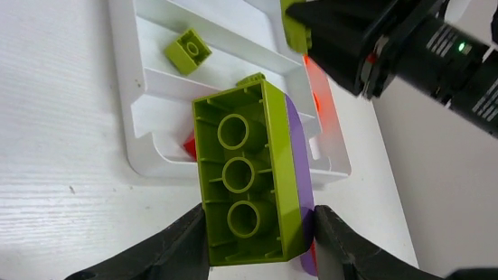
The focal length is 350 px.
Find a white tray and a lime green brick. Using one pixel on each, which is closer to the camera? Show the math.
White tray: pixel (231, 9), depth ≈ 45.5 cm
Lime green brick: pixel (187, 51), depth ≈ 33.5 cm
Compare the depths: 33.5 < 45.5
Closer: lime green brick
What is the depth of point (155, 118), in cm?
30.7
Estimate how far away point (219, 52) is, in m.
0.407
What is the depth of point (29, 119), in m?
0.229
